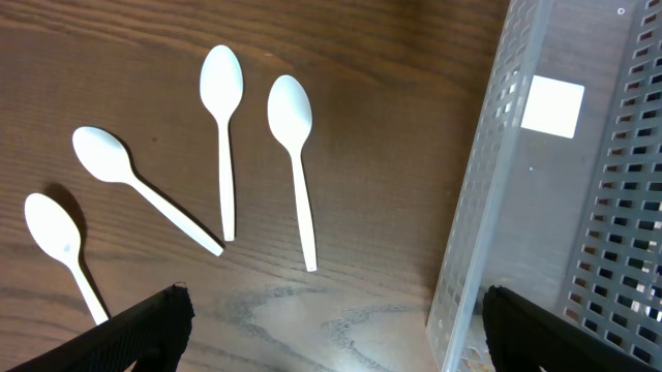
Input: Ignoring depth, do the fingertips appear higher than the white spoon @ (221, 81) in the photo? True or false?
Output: false
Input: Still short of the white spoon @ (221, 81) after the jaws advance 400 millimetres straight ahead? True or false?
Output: false
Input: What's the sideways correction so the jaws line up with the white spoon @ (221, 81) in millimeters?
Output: left: 95
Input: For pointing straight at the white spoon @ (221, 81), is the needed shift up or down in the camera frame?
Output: up
